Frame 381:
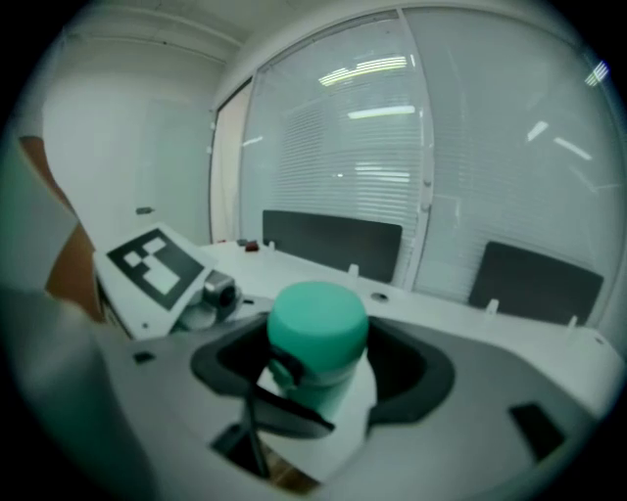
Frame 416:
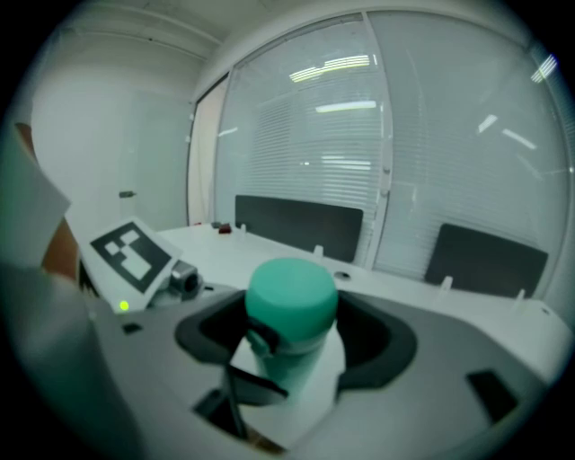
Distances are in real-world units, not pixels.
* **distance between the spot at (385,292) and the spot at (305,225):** 0.434 meters
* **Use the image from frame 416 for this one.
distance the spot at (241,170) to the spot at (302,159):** 0.483 meters
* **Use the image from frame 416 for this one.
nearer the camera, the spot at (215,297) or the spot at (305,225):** the spot at (215,297)
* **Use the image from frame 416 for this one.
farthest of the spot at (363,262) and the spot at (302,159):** the spot at (302,159)
